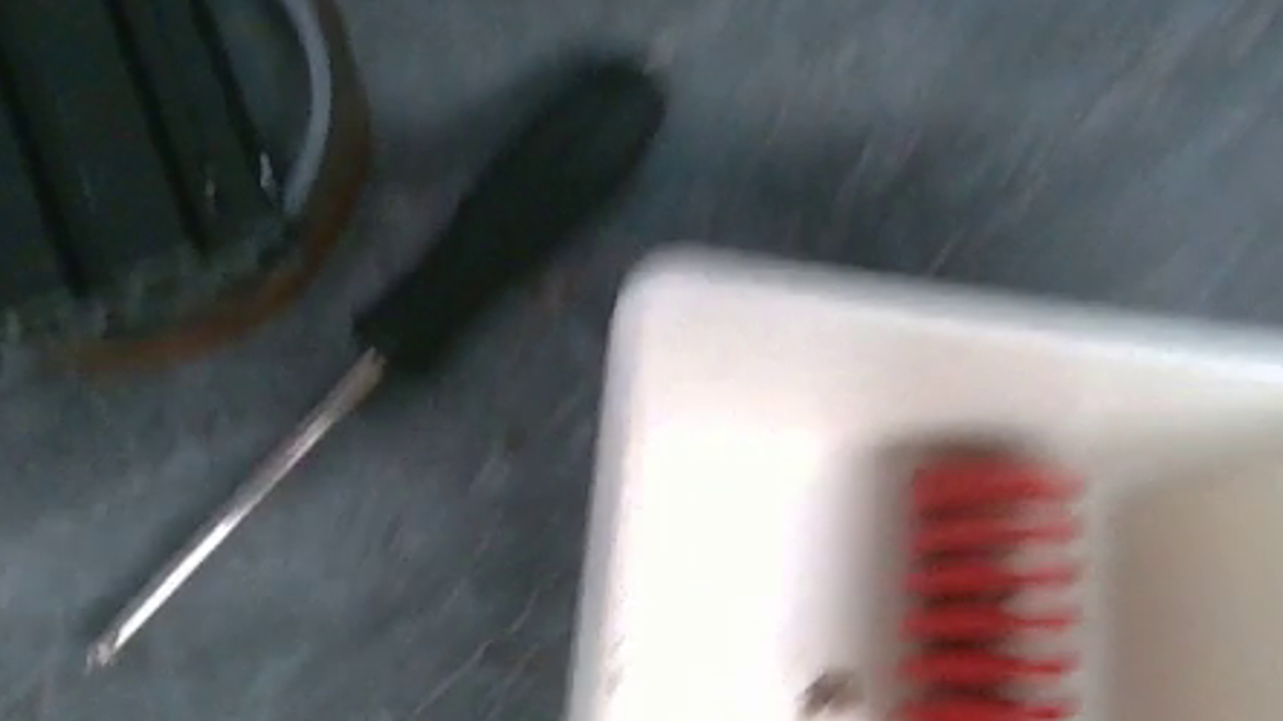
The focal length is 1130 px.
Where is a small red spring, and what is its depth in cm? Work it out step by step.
Pixel: (994, 615)
Edge pixels: (910, 611), (1075, 618)
Apparent size = sqrt((1075 - 910)**2 + (618 - 611)**2) = 165 px
True size ~ 2.9 cm
Depth = focal length * true size / apparent size = 1130 * 2.9 / 165 = 19.9 cm
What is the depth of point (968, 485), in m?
0.203
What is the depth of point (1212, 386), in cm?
15.9
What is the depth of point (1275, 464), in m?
0.170
